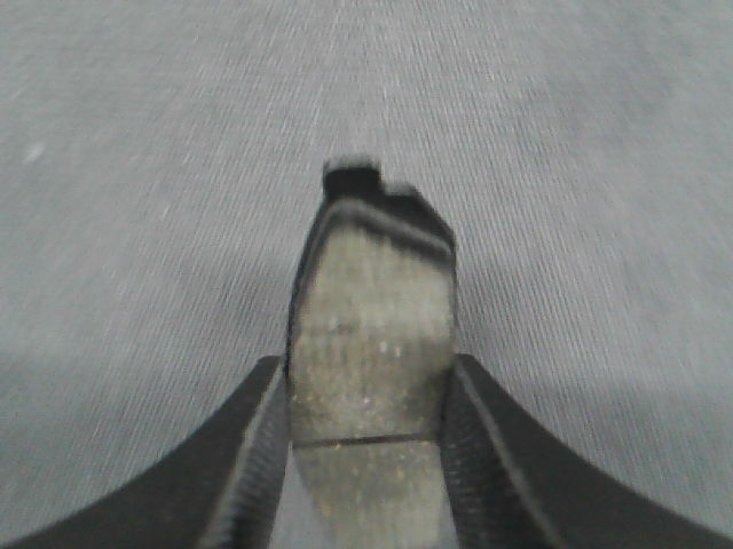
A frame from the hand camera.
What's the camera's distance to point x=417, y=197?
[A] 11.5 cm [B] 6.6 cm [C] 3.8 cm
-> [A] 11.5 cm
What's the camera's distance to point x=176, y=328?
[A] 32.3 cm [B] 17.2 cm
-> [B] 17.2 cm
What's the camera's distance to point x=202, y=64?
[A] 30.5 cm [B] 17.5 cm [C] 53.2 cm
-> [B] 17.5 cm
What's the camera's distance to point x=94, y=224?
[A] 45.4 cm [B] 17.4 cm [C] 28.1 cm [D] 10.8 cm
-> [B] 17.4 cm
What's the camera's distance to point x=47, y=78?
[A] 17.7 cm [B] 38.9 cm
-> [A] 17.7 cm
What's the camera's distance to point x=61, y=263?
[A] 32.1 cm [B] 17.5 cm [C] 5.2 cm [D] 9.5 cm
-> [B] 17.5 cm
